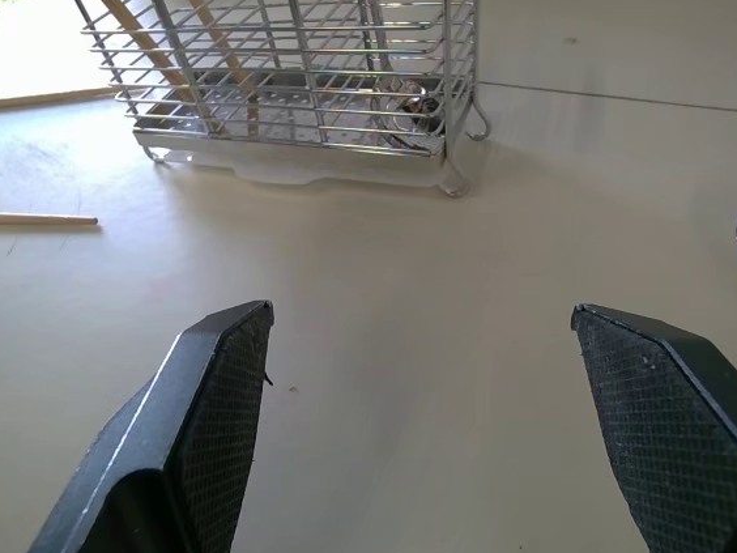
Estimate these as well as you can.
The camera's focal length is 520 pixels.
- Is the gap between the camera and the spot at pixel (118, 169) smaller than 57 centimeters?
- yep
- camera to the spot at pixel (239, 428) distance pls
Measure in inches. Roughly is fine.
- About 3 inches from the camera.
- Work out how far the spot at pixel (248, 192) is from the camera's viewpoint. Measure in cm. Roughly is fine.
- Around 30 centimeters.
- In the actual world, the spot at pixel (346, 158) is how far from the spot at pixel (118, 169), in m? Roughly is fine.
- Straight line: 0.17 meters.
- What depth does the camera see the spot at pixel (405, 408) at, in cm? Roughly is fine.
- Roughly 18 centimeters from the viewpoint.
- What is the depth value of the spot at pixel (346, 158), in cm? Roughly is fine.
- About 28 centimeters.
